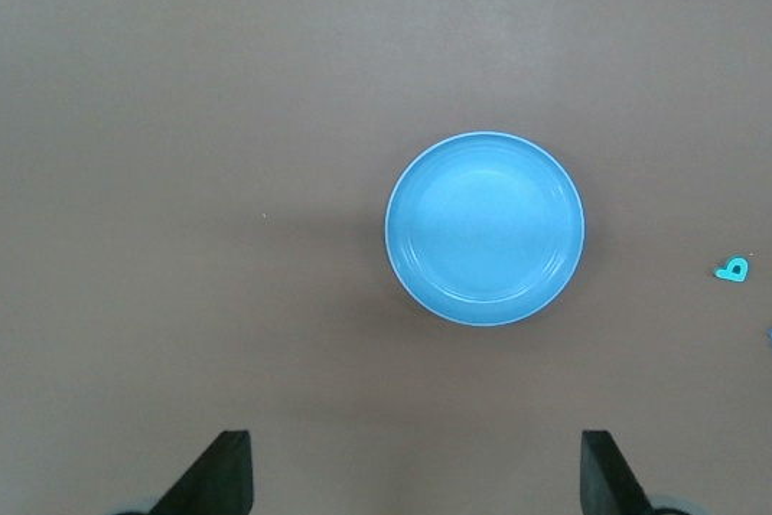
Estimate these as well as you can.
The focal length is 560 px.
Quick one: fingertip distance to the blue plate at pixel x=485, y=211?
A) 78.3 centimeters
B) 41.2 centimeters
Answer:
B
